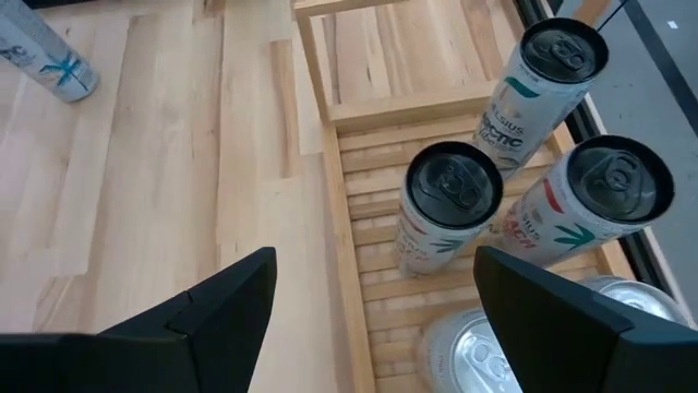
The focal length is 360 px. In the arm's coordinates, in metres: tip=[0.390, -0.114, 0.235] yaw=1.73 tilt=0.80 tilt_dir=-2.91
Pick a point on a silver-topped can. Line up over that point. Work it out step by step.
Silver-topped can: pixel (636, 294)
Going straight down, the gripper lands at: (376, 330)
Gap right in the picture ≈ 0.152 m
Gap up in the picture ≈ 0.008 m
Picture right, in the arm's axes = (cos(yaw), sin(yaw)) = (cos(1.73), sin(1.73)) = (-0.159, 0.987)
Picture up, in the arm's axes = (-sin(yaw), cos(yaw)) = (-0.987, -0.159)
Move = gap right × picture right + gap up × picture up = 0.152 × (-0.159, 0.987) + 0.008 × (-0.987, -0.159) = (-0.032, 0.149) m
Goal = tip + move = (0.390, -0.114) + (-0.032, 0.149) = (0.358, 0.035) m
Distance to move = √((-0.032)² + 0.149²) = 0.152 m
Lined up to begin with (within 0.02 m)? 0.152 ≥ 0.02, so no
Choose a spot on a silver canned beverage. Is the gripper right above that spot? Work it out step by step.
Silver canned beverage: pixel (602, 194)
Going straight down, the gripper lands at: (376, 330)
Gap right in the picture ≈ 0.128 m
Gap up in the picture ≈ 0.056 m
Picture right, in the arm's axes = (cos(yaw), sin(yaw)) = (cos(1.73), sin(1.73)) = (-0.159, 0.987)
Picture up, in the arm's axes = (-sin(yaw), cos(yaw)) = (-0.987, -0.159)
Move = gap right × picture right + gap up × picture up = 0.128 × (-0.159, 0.987) + 0.056 × (-0.987, -0.159) = (-0.076, 0.117) m
Goal = tip + move = (0.390, -0.114) + (-0.076, 0.117) = (0.314, 0.003) m
Distance to move = √((-0.076)² + 0.117²) = 0.140 m
Lined up (within 0.02 m)? 0.140 ≥ 0.02, so no
